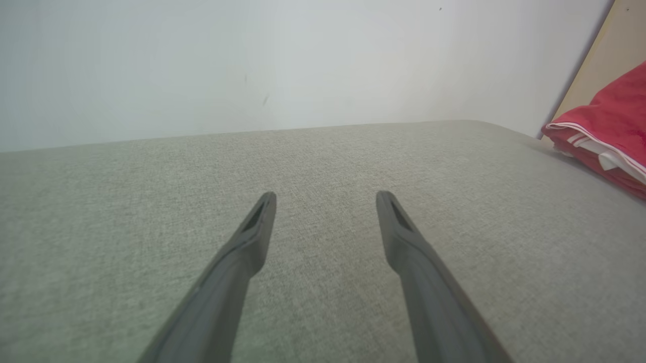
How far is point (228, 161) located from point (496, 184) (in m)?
0.24

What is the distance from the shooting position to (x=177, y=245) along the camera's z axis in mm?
116

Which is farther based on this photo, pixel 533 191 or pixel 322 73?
pixel 322 73

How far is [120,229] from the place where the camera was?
11.9cm

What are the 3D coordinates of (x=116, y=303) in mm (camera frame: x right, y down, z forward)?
(-79, 43, 89)

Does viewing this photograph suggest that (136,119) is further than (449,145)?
Yes

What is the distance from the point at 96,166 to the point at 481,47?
81.9 centimetres

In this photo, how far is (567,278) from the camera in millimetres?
135

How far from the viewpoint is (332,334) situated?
92 mm

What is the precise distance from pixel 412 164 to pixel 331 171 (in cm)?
8.6

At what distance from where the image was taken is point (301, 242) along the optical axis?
0.422 ft

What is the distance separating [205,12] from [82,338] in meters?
0.41

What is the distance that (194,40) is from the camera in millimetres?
345

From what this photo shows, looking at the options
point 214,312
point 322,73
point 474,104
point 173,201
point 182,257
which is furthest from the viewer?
point 474,104

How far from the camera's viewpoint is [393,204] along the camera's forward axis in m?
0.09

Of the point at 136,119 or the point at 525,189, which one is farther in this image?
the point at 136,119

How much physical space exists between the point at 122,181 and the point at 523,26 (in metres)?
0.97

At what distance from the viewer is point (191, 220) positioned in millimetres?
131

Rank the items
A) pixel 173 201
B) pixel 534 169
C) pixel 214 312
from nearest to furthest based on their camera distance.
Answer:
pixel 214 312 → pixel 173 201 → pixel 534 169

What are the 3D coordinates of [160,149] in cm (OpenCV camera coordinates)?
(-14.3, -3.7, 21.1)

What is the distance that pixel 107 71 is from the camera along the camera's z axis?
316mm

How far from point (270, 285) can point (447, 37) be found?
26.93 inches

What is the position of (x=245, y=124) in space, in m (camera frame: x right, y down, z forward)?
(-0.144, -0.124, 0.445)
